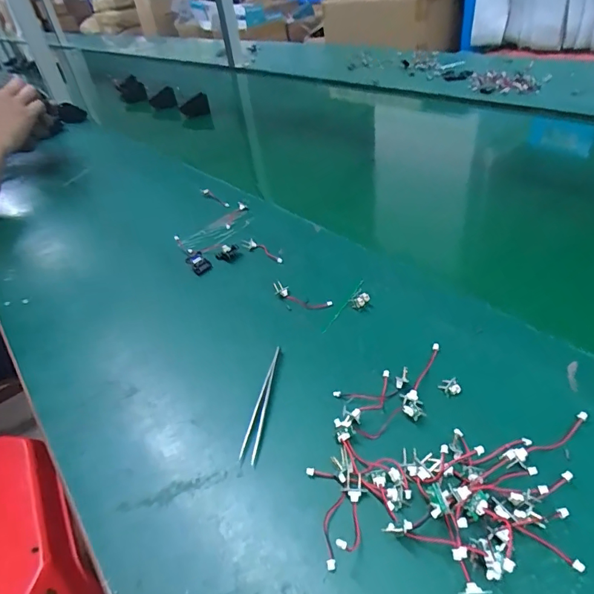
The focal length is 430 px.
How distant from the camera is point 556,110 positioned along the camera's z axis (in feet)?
2.994

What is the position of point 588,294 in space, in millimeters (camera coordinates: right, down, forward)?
(1487, -11, 2192)

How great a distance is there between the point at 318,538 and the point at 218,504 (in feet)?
0.226

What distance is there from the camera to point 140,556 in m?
0.262

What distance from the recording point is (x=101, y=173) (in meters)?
0.884

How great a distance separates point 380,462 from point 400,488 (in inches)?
0.75

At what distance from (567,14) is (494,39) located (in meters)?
0.332

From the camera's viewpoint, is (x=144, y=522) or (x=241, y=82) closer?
(x=144, y=522)

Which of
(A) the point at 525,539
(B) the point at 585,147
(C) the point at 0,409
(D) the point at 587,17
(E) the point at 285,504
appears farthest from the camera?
(B) the point at 585,147

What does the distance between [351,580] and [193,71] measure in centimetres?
240.8

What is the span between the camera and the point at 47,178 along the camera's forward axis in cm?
85.6

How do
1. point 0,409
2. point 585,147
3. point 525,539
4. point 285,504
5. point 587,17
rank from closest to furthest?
point 525,539, point 285,504, point 0,409, point 587,17, point 585,147

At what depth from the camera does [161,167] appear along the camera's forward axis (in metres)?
0.881

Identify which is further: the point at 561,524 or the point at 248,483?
the point at 248,483

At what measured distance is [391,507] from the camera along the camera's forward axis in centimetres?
25.9

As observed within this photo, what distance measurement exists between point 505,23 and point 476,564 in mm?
2512

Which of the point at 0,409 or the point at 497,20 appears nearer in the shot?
the point at 0,409

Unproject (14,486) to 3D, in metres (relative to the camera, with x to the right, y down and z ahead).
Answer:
(-0.420, 0.281, 0.637)

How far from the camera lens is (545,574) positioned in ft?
0.734

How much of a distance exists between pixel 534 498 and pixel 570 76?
110.6 centimetres

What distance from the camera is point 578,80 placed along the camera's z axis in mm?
970

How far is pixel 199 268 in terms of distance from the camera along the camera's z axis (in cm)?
48.1

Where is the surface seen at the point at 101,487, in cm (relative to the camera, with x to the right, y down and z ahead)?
(-13.5, 13.2, 29.7)
